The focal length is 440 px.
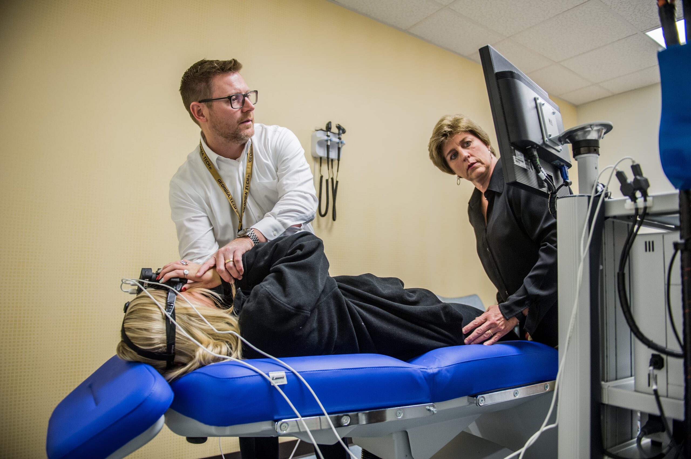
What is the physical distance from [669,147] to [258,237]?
1.24 metres

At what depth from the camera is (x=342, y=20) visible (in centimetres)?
311

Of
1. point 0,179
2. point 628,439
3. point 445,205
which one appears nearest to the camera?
point 628,439

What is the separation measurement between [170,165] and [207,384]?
1710 mm

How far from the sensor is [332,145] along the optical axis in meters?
2.92

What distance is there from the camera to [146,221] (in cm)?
230

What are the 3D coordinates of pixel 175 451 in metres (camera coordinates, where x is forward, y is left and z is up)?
(2.24, 0.86, -1.13)

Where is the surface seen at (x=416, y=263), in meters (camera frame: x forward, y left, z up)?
(3.40, -0.55, -0.27)

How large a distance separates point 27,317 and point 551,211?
2.20 metres

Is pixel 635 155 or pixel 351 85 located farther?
pixel 635 155

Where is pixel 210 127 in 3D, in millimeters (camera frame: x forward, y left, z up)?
(1991, 608, 463)

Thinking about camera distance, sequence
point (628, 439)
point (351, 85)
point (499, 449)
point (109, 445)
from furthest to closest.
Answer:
point (351, 85)
point (499, 449)
point (628, 439)
point (109, 445)

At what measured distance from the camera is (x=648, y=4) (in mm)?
3059

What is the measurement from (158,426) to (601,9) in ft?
12.1

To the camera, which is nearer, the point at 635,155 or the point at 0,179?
the point at 0,179

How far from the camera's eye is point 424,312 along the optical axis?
142 cm

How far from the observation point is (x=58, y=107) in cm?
212

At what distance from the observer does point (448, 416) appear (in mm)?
1287

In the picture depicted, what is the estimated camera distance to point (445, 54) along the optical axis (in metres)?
3.74

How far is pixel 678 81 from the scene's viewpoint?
2.79 feet

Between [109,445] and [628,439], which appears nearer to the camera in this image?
[109,445]

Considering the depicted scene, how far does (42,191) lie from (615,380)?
2363 millimetres

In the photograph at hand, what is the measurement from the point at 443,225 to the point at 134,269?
2.35 meters
